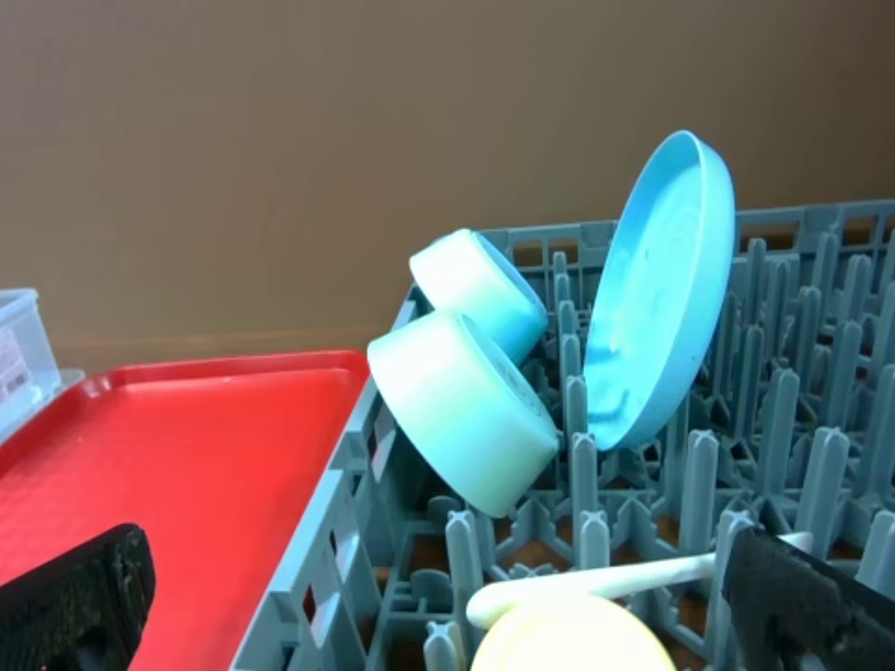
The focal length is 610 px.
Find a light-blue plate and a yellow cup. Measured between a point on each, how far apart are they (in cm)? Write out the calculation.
Light-blue plate: pixel (666, 269), depth ≈ 37.5 cm
Yellow cup: pixel (571, 632), depth ≈ 16.8 cm
Difference across the image ≈ 16.2 cm
Depth difference = 37.5 − 16.8 = 20.7 cm
Straight-line distance = √(difference across the image² + depth difference²) = √(16.2² + 20.7²) = 26.3 cm
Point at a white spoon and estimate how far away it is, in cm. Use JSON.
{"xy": [618, 580], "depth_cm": 23.2}
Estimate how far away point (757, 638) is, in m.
0.086
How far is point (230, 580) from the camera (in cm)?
34.5
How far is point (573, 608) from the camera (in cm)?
17.5
